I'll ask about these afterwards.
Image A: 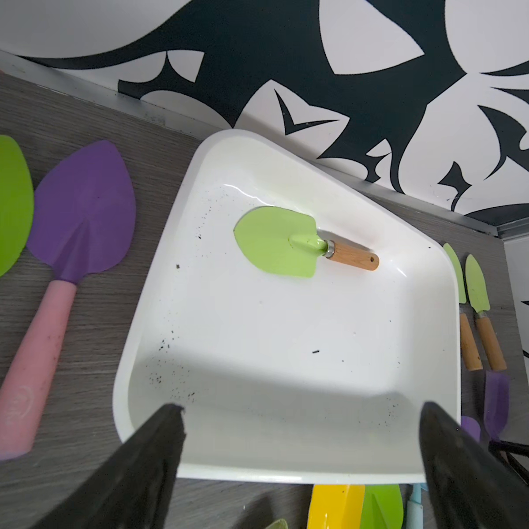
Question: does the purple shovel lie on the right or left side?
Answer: left

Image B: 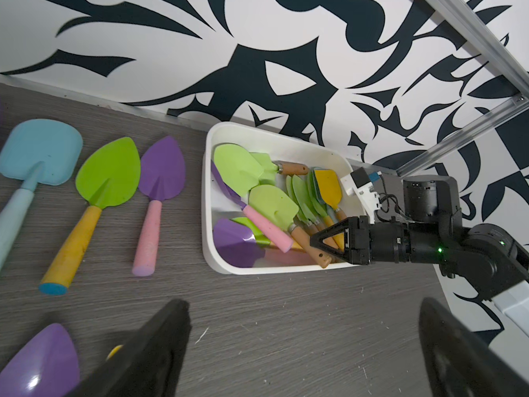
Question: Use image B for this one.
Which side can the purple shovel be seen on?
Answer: left

